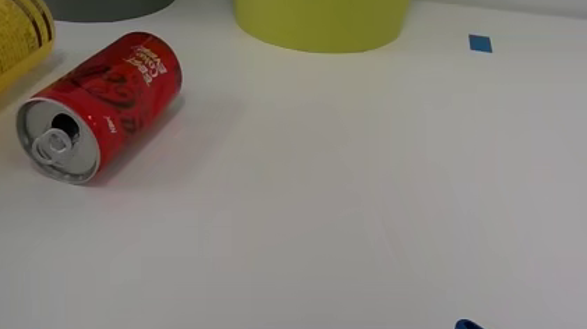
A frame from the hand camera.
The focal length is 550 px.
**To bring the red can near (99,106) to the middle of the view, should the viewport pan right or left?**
Left.

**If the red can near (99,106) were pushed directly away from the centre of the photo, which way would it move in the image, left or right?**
Left.

